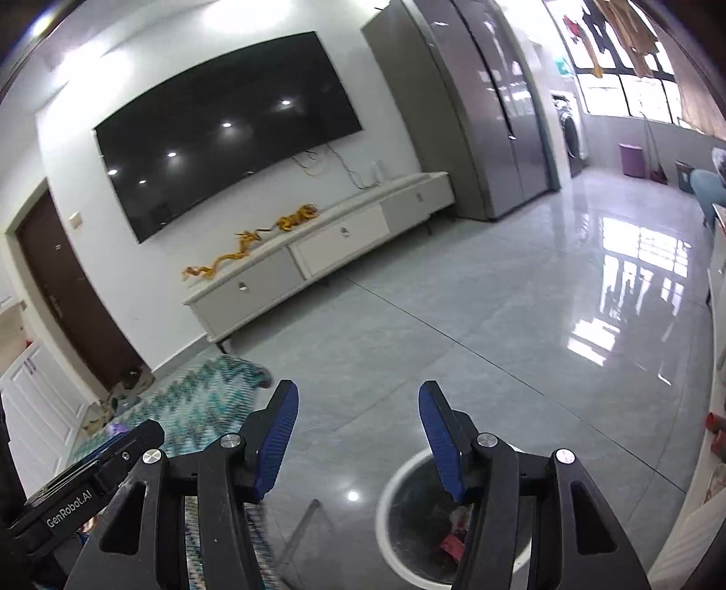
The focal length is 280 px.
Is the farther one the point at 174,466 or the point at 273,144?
the point at 273,144

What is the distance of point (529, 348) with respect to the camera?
0.79 metres

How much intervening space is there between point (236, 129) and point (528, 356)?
1798mm

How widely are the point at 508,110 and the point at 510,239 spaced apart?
1007mm

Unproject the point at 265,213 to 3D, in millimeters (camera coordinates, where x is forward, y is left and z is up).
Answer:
(1560, 569, 625)

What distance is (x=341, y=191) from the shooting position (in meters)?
1.72

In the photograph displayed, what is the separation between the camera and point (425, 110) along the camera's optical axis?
146.3cm

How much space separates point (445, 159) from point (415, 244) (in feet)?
2.15

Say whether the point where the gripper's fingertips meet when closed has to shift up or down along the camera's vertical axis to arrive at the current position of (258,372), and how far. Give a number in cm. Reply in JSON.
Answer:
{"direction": "down", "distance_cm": 5.8}

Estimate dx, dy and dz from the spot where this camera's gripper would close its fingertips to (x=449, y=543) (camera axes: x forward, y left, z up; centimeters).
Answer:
(23.6, -16.7, -38.2)

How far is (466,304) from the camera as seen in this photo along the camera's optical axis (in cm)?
109.4

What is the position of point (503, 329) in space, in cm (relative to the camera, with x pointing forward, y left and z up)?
(90.3, -51.9, -4.6)

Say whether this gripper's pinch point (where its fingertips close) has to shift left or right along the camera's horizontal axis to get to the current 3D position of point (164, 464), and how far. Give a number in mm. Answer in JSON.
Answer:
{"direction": "left", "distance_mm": 61}

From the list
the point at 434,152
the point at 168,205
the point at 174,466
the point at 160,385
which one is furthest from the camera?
the point at 434,152

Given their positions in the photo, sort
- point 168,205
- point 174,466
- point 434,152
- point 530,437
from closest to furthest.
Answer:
point 174,466 < point 530,437 < point 168,205 < point 434,152

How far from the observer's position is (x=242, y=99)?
1.17 meters

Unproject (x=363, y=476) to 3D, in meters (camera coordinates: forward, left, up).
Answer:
(0.663, -0.013, -0.428)

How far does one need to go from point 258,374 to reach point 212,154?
1.45 m

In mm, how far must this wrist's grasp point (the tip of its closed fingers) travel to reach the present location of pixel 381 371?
862

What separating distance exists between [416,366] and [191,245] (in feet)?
4.65

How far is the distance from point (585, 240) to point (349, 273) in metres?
1.46

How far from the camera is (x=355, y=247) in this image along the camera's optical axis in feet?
5.27

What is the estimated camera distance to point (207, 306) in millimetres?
1313

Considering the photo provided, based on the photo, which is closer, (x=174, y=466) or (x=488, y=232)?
(x=174, y=466)

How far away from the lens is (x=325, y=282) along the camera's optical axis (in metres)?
1.77

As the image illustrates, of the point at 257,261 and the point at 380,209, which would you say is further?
the point at 380,209

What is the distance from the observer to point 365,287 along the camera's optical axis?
5.012 ft
